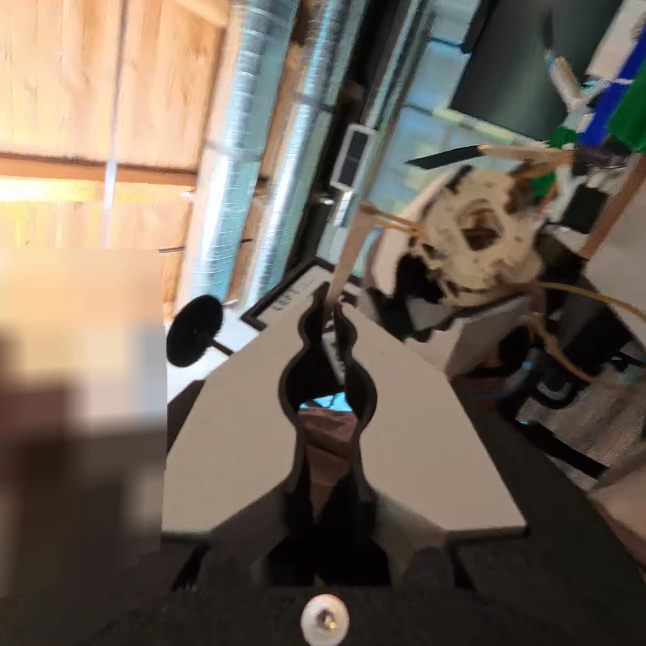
closer one? the surface at (373, 22) / the surface at (616, 471)
Answer in a sentence. -> Out of the surface at (373, 22) and the surface at (616, 471), closest to the camera is the surface at (616, 471).
Is the surface at (481, 248) nearer the camera than the surface at (587, 404), or is it the reverse? Answer in a sentence. -> Depth-wise, of the surface at (481, 248) and the surface at (587, 404), the nearer is the surface at (481, 248).
Compare the surface at (190, 252) with the surface at (597, 342): which one is closer to the camera? Answer in a sentence. -> For the surface at (190, 252) versus the surface at (597, 342), closer to the camera is the surface at (597, 342).
Depth of the surface at (458, 98) from the viewer (metres)? Answer in a sentence. -> Looking through the camera, the surface at (458, 98) is about 3.64 m away.
how far apart the surface at (587, 404) and the surface at (190, 252)
Answer in metres. Answer in a sentence. -> The surface at (587, 404) and the surface at (190, 252) are 3.10 m apart.
What is the direct line distance between the surface at (458, 98) and the surface at (597, 342) (metres)? Answer in a sentence. -> In the real scene, the surface at (458, 98) and the surface at (597, 342) are separated by 3.24 m, point to point.
